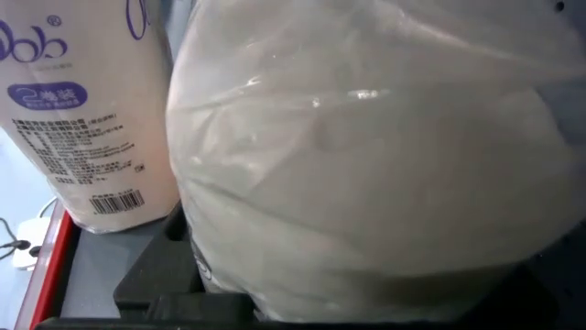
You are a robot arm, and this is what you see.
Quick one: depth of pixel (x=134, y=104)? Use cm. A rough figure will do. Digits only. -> 14
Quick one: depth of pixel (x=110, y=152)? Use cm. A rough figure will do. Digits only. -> 15
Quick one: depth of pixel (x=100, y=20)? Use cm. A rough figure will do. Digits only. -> 11
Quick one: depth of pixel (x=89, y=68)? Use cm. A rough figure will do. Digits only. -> 12
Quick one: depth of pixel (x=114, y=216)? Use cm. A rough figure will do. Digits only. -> 18
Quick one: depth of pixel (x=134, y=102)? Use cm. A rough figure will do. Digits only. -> 14
